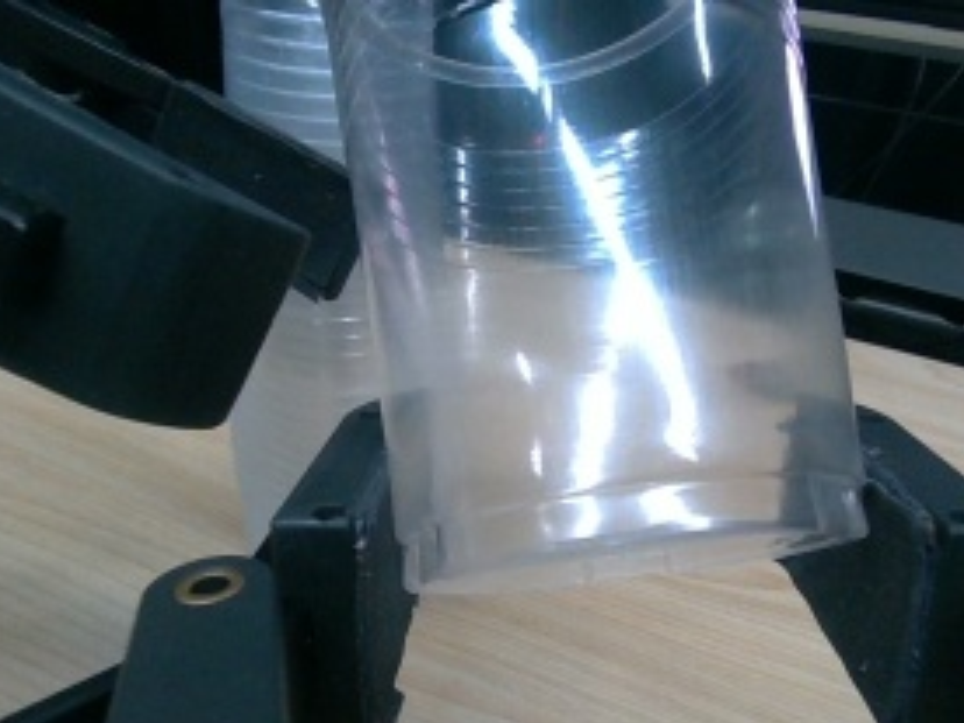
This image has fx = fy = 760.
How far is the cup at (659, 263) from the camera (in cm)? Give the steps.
Physical size ≈ 4.8 cm
Opposite edges: (369, 304), (825, 241)
Apparent size = √((825 - 369)² + (304 - 241)²) = 460 px
Depth = focal length · physical size / apparent size = 760 · 4.8 / 460 = 7.9 cm
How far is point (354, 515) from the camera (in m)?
0.07
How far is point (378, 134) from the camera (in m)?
0.08
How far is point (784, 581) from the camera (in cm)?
29.0
